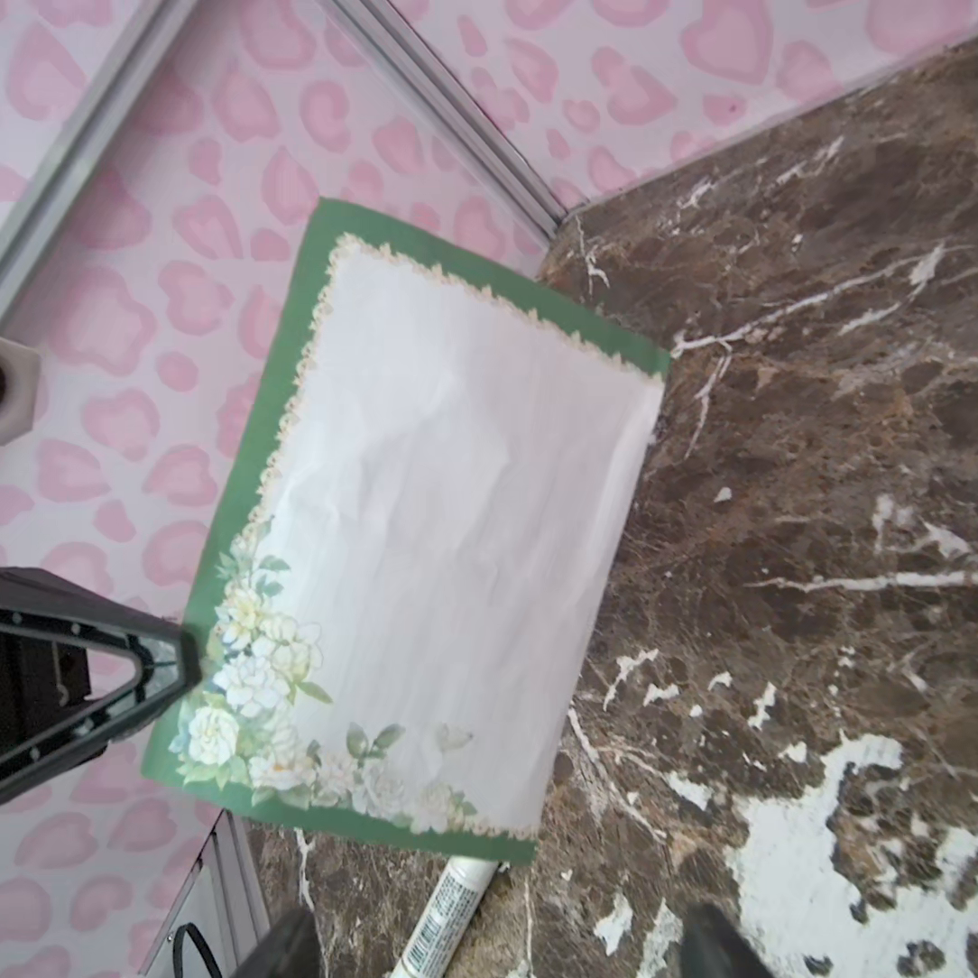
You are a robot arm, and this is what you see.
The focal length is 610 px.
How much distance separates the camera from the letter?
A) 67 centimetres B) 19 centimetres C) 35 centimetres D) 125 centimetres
B

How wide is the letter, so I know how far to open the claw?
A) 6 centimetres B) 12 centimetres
B

